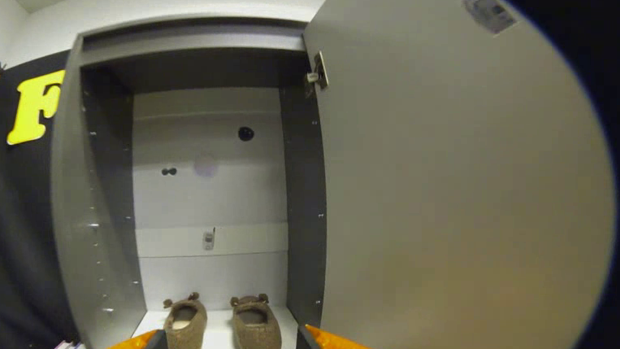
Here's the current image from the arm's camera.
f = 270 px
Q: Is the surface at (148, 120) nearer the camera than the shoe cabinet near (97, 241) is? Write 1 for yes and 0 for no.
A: 0
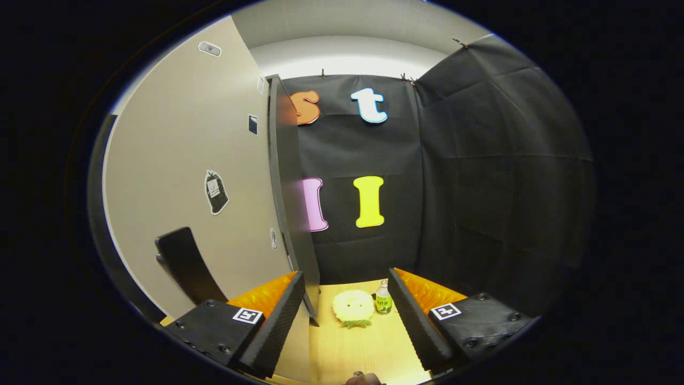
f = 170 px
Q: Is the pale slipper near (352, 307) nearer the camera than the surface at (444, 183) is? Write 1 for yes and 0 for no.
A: 1
